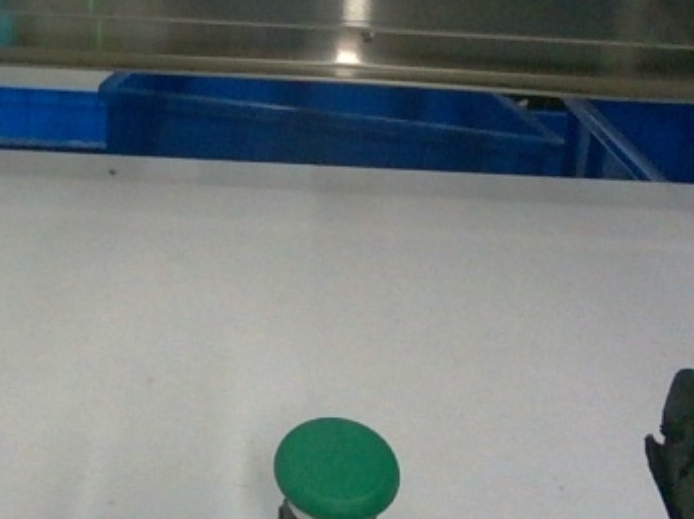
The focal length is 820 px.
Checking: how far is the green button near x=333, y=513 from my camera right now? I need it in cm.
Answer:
It's 24.2 centimetres away.
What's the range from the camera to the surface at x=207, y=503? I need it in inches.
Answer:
It's 12.9 inches away.
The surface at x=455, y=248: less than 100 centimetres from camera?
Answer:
Yes
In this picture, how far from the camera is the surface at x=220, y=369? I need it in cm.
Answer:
39.1 centimetres or so.
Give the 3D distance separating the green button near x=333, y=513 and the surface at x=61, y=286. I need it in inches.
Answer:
Just about 9.7 inches.
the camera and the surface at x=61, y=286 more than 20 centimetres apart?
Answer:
Yes
